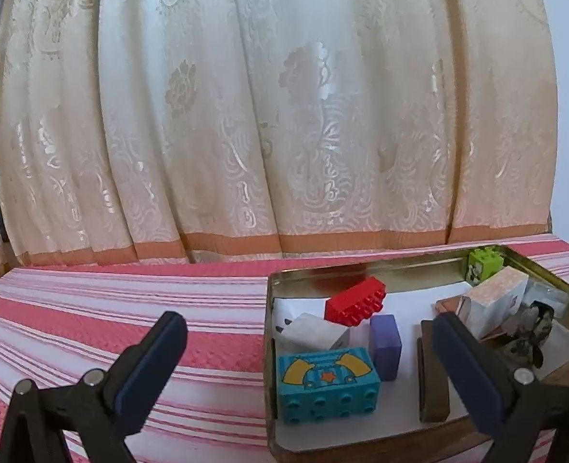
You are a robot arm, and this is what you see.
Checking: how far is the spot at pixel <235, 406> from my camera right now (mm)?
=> 192 mm
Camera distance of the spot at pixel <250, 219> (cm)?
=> 42.1 cm
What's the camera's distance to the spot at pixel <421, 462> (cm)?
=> 11.7 cm
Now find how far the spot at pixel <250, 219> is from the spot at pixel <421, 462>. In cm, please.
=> 36.2 cm
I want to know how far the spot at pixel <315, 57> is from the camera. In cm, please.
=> 33.7 cm
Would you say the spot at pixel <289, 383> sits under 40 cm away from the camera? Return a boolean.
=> True
